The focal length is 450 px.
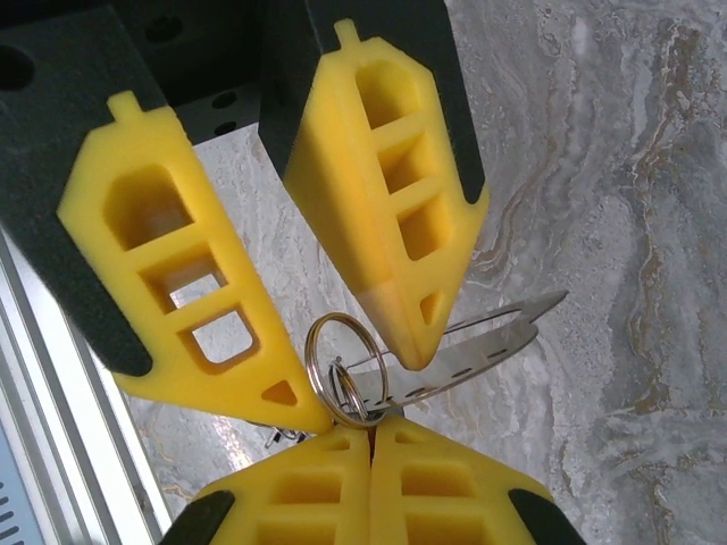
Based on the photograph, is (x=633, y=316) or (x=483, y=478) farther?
(x=633, y=316)

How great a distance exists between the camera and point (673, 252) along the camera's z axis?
0.340 metres

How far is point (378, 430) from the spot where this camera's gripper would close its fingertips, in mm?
11

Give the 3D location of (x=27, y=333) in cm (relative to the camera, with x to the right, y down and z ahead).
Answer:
(-25.9, 4.6, 33.8)

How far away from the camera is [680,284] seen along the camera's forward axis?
0.337m

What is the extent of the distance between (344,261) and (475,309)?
249mm

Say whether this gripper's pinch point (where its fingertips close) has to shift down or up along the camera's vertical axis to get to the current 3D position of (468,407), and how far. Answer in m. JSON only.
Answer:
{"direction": "down", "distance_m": 0.064}

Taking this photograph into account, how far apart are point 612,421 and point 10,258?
0.478 meters

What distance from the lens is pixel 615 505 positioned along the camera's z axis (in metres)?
0.317

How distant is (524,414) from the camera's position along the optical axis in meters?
0.326

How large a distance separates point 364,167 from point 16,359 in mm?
378

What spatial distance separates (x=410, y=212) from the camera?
0.086 metres

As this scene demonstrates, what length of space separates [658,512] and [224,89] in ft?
1.277

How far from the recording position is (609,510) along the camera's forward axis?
1.040 ft

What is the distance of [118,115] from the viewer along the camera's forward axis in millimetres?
60

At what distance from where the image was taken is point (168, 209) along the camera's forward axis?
0.249 ft

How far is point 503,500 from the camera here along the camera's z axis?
0.060 metres

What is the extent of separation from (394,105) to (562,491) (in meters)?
0.333

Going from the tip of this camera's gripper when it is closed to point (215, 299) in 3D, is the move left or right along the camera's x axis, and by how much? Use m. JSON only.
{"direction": "left", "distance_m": 0.024}

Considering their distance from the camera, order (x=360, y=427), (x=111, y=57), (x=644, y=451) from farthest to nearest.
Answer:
(x=644, y=451) > (x=360, y=427) > (x=111, y=57)

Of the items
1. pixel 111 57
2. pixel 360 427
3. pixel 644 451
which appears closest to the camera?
pixel 111 57

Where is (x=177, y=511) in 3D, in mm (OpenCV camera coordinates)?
(-136, 174, 320)

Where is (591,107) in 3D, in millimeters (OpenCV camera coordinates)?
(182, -134, 355)

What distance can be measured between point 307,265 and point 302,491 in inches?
10.79

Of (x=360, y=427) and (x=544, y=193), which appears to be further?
(x=544, y=193)

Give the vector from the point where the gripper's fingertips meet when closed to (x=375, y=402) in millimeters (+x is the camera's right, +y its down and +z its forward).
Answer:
(1, -8, 2)

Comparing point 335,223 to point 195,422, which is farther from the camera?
point 195,422
